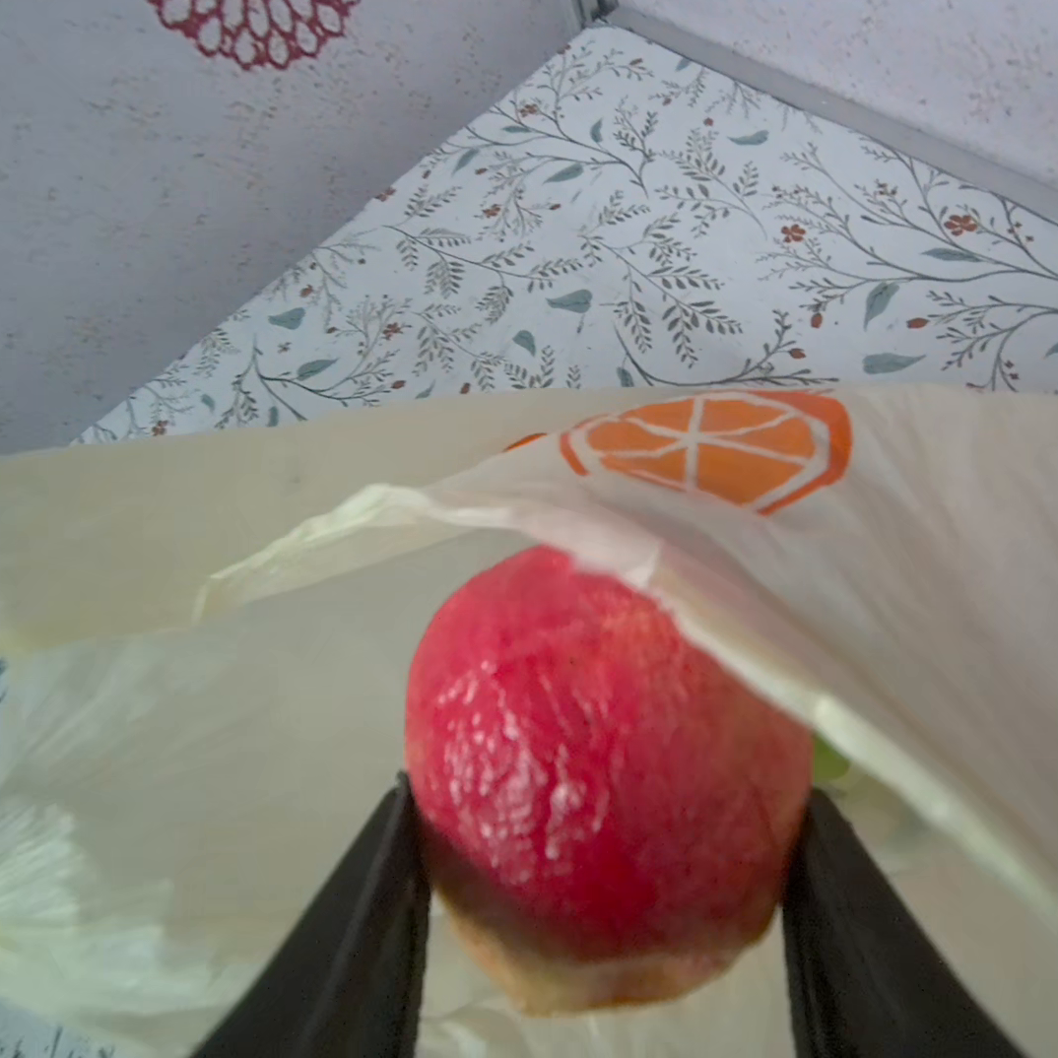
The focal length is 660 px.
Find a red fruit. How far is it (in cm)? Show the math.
Location: (612, 780)
Endpoints: (413, 660), (751, 942)
Apparent size = √((751 - 413)² + (942 - 660)²) = 440 px
Physical size ≈ 5.1 cm
Depth = focal length · physical size / apparent size = 660 · 5.1 / 440 = 7.6 cm
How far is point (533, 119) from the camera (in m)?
0.534
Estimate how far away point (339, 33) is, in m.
0.518
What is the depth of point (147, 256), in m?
0.522
